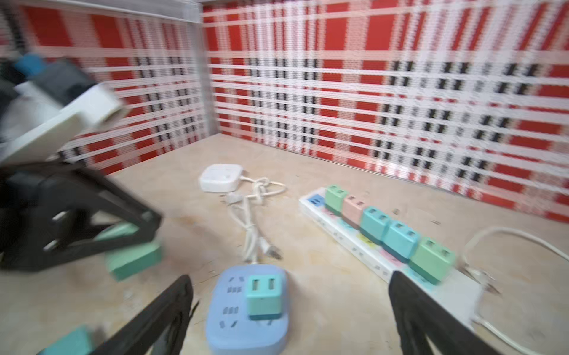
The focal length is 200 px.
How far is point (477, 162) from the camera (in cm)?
51.2
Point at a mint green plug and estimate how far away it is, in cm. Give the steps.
Pixel: (431, 261)
Edge pixels: (423, 276), (442, 246)
Size in pixels = sqrt((442 - 423)^2 + (276 - 246)^2) = 36 px
Real size: about 4.9 cm
Depth = focal length * real size / size in pixels = 200 * 4.9 / 36 = 27.2 cm
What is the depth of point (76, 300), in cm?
28.1
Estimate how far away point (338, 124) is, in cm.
66.1
